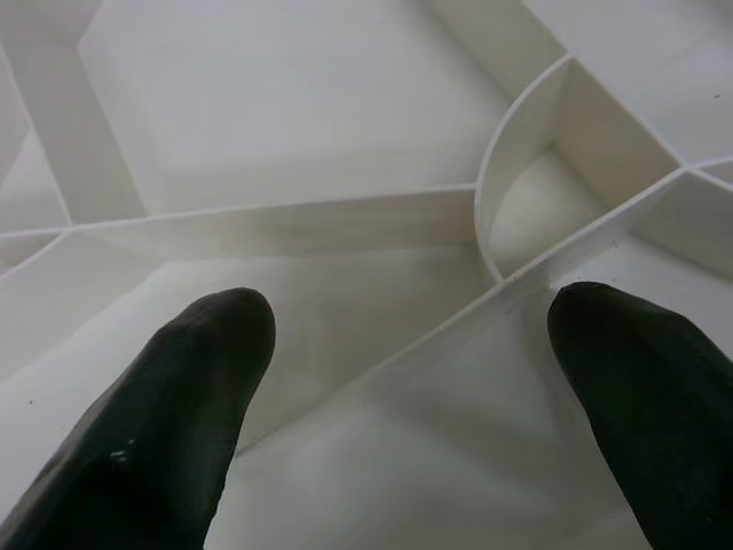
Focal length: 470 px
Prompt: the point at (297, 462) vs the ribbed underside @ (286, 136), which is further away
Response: the ribbed underside @ (286, 136)

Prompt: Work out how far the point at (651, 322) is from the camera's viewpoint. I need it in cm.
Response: 7.2 cm

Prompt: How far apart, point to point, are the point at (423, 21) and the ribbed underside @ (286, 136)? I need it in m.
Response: 0.057 m

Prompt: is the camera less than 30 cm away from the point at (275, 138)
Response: yes

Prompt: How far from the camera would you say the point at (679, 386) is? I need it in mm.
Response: 63 mm

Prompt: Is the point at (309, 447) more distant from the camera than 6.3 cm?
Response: yes

